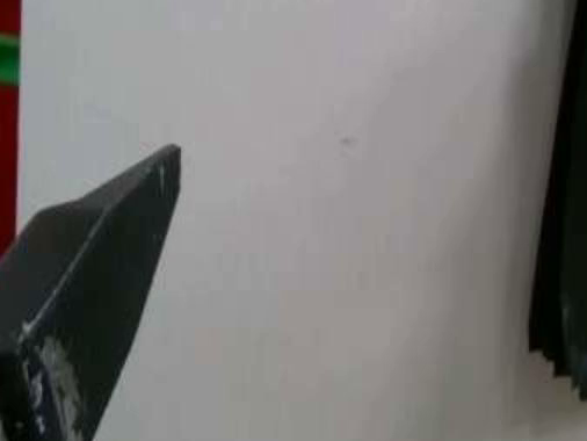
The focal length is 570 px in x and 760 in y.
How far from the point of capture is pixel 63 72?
47.7cm

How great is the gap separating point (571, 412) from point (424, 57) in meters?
0.247

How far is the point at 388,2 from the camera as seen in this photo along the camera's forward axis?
42.3 centimetres

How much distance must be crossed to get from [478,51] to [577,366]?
0.612 ft

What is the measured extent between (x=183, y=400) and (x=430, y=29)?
30.7cm

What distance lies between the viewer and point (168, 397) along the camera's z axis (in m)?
0.504

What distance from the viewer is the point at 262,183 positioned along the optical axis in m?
0.462

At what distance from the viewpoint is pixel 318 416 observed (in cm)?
48.5

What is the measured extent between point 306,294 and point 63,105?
0.751ft

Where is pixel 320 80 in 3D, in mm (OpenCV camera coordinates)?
(22, -82, 442)

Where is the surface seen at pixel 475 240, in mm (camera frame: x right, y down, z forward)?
(144, 12, 440)

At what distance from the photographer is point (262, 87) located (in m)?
0.450

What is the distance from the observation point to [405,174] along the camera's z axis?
17.38 inches

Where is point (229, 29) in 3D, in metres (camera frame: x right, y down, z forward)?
(-0.050, -0.113, 0.448)

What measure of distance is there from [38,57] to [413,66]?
0.990 ft

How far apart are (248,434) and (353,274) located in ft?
0.448

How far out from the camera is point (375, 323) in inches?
18.28

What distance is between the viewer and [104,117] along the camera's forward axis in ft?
1.563
